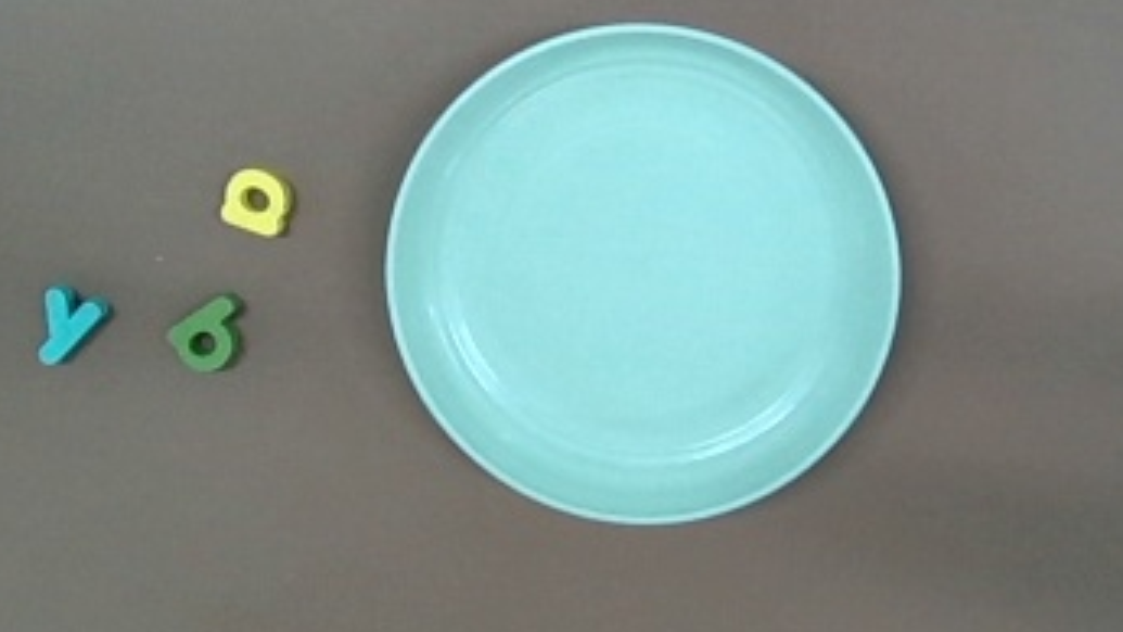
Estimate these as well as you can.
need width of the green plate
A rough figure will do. 8 inches
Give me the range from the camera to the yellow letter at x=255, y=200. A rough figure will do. 20 inches
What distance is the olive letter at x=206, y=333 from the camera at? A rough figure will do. 20 inches
